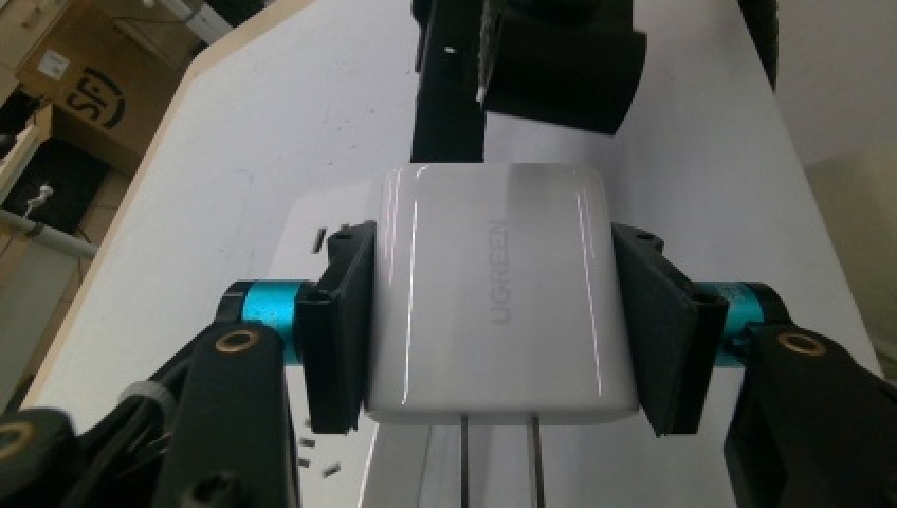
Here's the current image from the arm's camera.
**Question:** In a left-to-right mirrored copy of this picture, which half holds the cardboard box @ (87,68): left or right?
**Answer:** right

**Question:** In photo terms, if a rope tied to the cardboard box @ (87,68) is pulled leftwards, does the cardboard box @ (87,68) move toward the centre or away from the centre?
**Answer:** away from the centre

